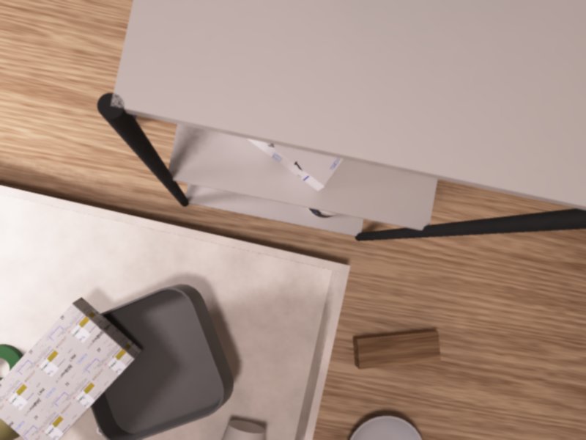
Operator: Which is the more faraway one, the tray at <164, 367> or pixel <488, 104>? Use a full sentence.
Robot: Of the two, the tray at <164, 367> and pixel <488, 104>, the farther is the tray at <164, 367>.
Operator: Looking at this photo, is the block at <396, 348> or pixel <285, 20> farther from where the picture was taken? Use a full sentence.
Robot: Depth comparison of the block at <396, 348> and pixel <285, 20>: the farther is the block at <396, 348>.
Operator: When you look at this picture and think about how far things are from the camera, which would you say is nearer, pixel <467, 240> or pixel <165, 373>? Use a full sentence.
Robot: Comparing pixel <467, 240> and pixel <165, 373>, the smaller distance from the camera belongs to pixel <165, 373>.
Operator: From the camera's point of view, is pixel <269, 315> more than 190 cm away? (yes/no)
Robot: no
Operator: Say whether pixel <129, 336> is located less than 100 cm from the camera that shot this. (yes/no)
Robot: yes
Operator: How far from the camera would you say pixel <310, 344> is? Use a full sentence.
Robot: The depth of pixel <310, 344> is 94.9 cm.
